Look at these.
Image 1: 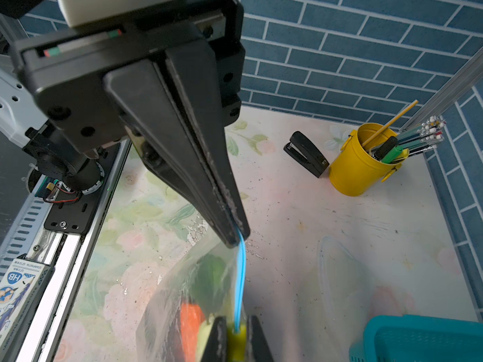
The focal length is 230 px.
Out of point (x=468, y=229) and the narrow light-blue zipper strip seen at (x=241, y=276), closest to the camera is the narrow light-blue zipper strip seen at (x=241, y=276).
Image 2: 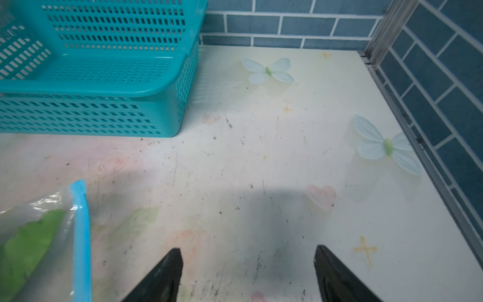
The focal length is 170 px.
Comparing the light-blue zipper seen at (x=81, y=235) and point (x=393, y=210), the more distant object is point (x=393, y=210).
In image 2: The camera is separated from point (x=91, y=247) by 18 cm.
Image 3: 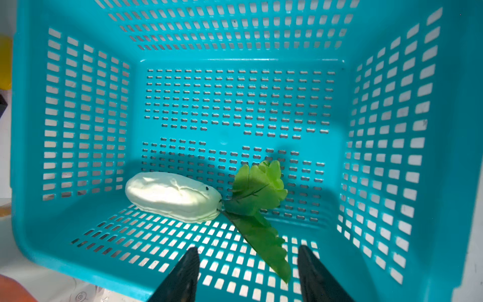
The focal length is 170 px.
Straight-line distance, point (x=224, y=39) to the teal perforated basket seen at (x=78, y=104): 18 cm.
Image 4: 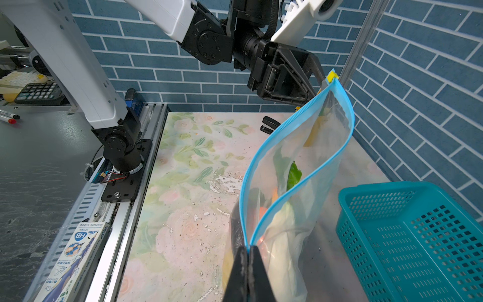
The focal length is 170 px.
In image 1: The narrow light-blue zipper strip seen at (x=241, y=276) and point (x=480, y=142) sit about 67 cm from each other.
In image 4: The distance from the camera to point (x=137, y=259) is 33 cm.
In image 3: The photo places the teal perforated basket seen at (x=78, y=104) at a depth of 20 cm.
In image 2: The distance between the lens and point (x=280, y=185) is 22 cm.
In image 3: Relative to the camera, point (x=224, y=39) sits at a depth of 19 cm.
